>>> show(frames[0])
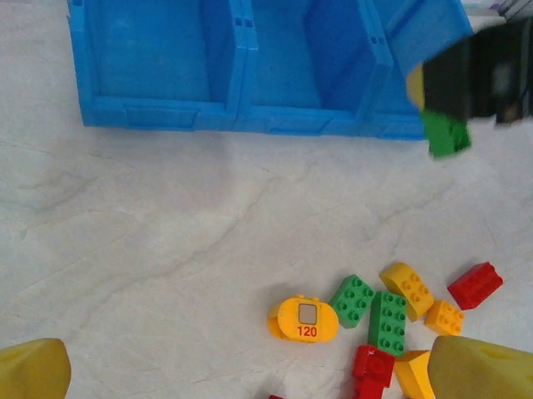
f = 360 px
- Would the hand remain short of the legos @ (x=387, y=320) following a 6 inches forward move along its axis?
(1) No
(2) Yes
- 2
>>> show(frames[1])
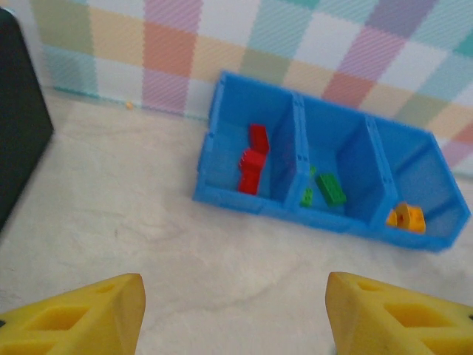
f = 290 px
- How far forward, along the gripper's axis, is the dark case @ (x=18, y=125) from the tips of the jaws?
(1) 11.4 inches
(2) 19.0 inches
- 1
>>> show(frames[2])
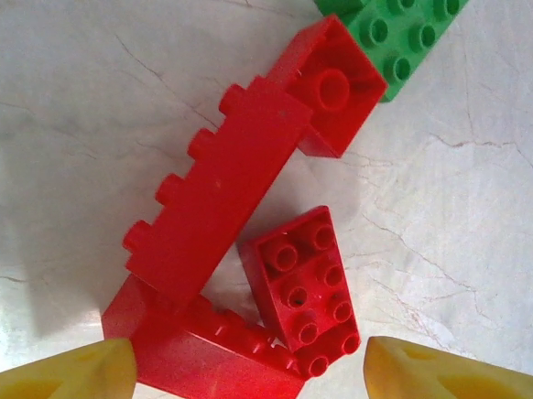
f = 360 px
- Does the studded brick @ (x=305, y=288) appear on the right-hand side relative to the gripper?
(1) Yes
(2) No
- 1
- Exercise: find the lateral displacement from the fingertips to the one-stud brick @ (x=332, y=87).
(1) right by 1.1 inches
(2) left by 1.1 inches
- 1
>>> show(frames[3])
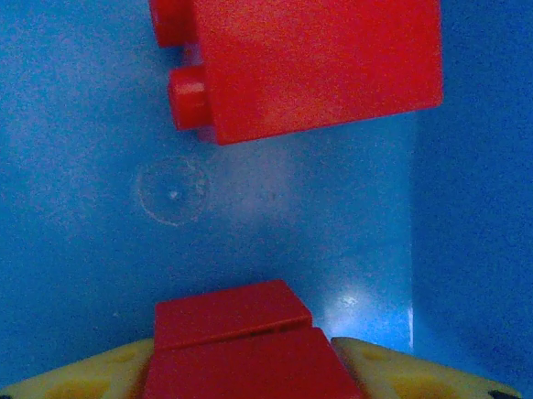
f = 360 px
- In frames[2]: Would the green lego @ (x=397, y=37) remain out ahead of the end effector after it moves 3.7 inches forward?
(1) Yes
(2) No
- 2
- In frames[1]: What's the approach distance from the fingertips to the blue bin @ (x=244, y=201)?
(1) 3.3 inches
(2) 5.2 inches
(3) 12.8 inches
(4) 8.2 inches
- 3
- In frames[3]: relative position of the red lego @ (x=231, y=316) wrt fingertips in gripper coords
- Left by 0.2 inches, up by 0.6 inches, back by 0.1 inches.
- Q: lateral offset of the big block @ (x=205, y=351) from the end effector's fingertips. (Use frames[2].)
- Left by 0.5 inches.
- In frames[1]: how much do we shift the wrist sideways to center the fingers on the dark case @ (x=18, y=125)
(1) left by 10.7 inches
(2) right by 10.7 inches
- 1
